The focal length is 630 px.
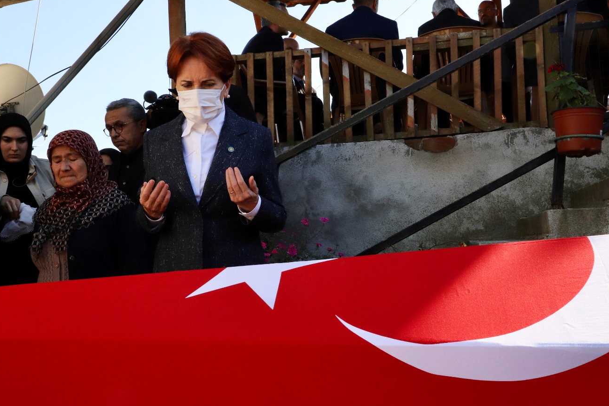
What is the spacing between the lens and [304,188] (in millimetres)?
4930

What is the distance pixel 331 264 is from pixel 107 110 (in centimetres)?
295

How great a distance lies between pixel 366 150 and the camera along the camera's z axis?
486 centimetres

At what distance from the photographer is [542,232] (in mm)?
3604

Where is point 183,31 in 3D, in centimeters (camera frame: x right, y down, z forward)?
(-116, -164, 613)

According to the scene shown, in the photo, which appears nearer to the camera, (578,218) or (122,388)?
(122,388)

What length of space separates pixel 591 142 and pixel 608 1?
1.92 metres

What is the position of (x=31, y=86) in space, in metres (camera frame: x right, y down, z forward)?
(-3.55, -1.51, 8.38)

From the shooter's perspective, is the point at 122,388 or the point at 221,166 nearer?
the point at 122,388

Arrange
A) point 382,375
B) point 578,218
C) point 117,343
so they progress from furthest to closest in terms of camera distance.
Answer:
1. point 578,218
2. point 117,343
3. point 382,375

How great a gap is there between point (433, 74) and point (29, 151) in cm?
237

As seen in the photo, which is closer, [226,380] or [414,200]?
[226,380]

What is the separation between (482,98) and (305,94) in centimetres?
157

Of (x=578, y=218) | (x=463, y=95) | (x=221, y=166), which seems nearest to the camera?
(x=221, y=166)

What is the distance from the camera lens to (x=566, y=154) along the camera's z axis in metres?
3.66

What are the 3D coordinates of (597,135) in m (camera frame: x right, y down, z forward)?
(1.67, -0.38, 3.59)

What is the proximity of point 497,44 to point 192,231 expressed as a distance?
250cm

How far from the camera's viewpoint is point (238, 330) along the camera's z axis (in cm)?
135

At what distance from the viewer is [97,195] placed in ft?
9.09

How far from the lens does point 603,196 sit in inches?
145

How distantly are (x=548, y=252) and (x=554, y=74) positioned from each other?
9.30ft

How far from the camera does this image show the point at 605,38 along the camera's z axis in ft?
16.4

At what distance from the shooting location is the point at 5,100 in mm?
8324
